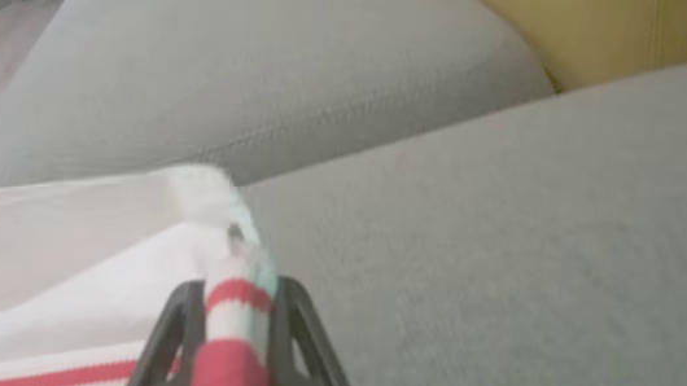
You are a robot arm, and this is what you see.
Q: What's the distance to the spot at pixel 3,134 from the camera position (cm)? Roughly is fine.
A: 59
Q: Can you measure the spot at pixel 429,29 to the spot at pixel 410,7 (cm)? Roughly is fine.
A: 5
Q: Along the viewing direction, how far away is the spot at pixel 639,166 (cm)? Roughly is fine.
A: 30
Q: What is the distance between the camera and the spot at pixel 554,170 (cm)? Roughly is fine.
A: 31
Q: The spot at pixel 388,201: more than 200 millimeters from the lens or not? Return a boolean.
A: True
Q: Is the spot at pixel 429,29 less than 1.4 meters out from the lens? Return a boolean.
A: True
